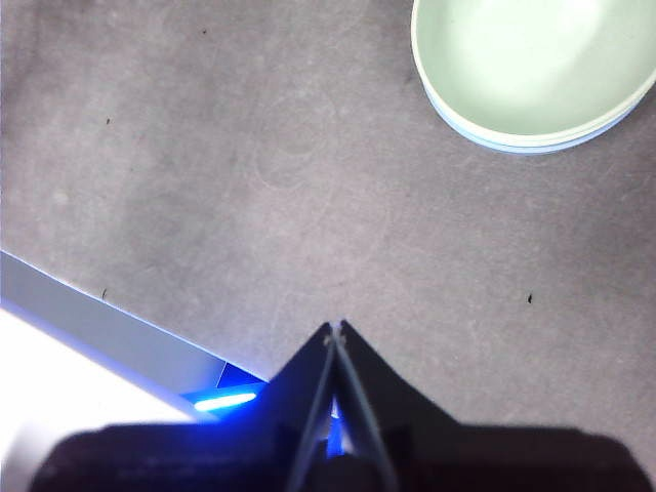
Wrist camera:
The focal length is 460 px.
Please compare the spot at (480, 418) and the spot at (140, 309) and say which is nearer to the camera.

The spot at (480, 418).

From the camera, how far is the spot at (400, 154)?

35 centimeters.

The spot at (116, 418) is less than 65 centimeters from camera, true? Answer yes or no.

Yes.

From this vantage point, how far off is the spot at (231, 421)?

8 centimeters.

